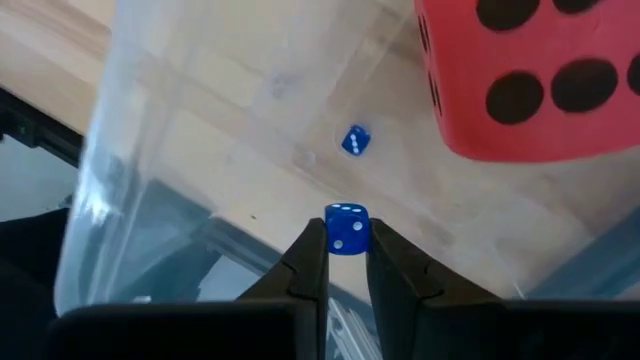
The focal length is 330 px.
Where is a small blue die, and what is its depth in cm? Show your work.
Location: (347, 214)
Edges: (347, 203), (347, 255)
Span in pixels = 255 - 203 = 52 px
Real span: about 1.6 cm
Depth = focal length * real span / span in pixels = 330 * 1.6 / 52 = 10.2 cm
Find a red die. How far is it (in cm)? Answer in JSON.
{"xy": [530, 74], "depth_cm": 10.1}
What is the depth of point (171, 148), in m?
0.242
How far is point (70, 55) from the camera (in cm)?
22.9
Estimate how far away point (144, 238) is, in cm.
28.2
